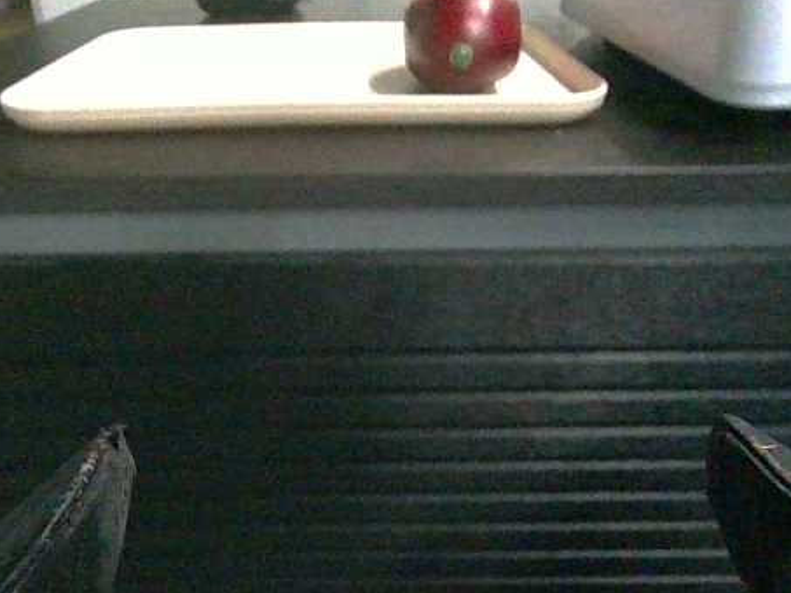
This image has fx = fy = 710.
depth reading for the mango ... 34 cm.
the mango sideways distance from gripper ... 5 cm to the right.
